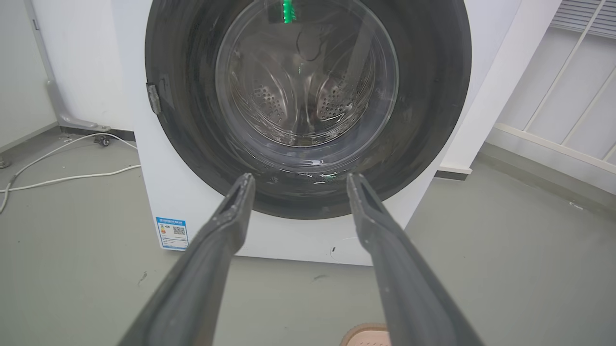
Operator: Check whether the distance from the camera to the spot at (225, 173) is below 10 inches.
A. Yes
B. No
Robot: B.
Operator: How far off is the spot at (408, 55) from whoever took this picture?
A. 13.8 inches
B. 22.0 inches
C. 35.0 inches
Robot: A.
Operator: Give me the depth of the spot at (306, 263).
A. 40.5 inches
B. 18.6 inches
C. 27.5 inches
Robot: C.
